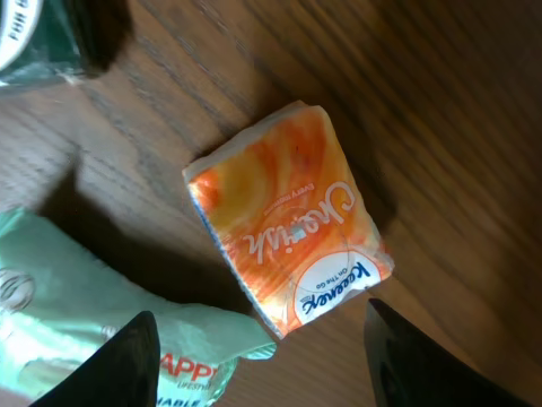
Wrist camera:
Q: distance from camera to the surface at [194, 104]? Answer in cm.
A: 13.5
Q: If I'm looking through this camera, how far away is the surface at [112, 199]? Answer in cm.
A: 14.0
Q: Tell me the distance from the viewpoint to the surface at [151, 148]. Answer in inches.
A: 5.4
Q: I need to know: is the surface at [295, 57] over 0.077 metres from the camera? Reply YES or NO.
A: YES
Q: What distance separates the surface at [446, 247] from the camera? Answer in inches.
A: 7.1
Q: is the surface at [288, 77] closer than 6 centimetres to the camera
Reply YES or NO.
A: NO
